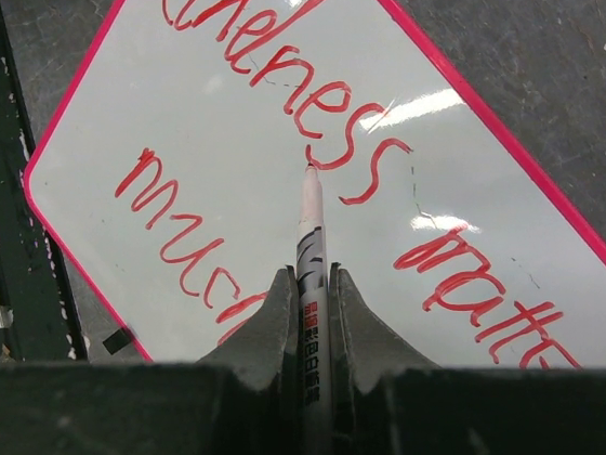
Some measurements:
[request] Which is farther from the spot the photo was taken from, pixel (404, 334) or the marker at (311, 246)? Tell me briefly.
[reply] Of the two, pixel (404, 334) and the marker at (311, 246), the farther is pixel (404, 334).
[request] Compared with pixel (350, 90), is pixel (180, 310) farther from the camera?
[reply] yes
[request] What is the distance between the camera and pixel (47, 421), in cm? No need to be exact. Tell me briefly.
[reply] Pixel (47, 421) appears at a camera distance of 3 centimetres.
[request] How much is the distance from the marker at (311, 246) to pixel (477, 345), in cm? No need to be exact. Tell me briefly.
[reply] From the marker at (311, 246) to pixel (477, 345) it is 13 centimetres.
